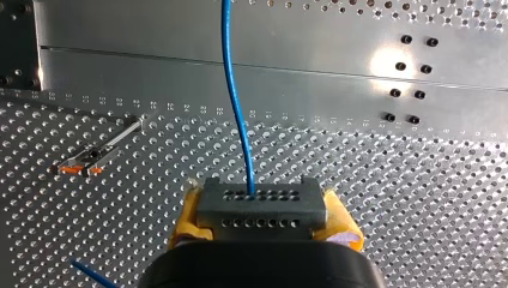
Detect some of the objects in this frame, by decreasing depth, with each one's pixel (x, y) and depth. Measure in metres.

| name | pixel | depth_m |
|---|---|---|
| black screw | [4, 79] | 0.420 |
| black screw | [34, 83] | 0.418 |
| black metal plate | [19, 61] | 0.414 |

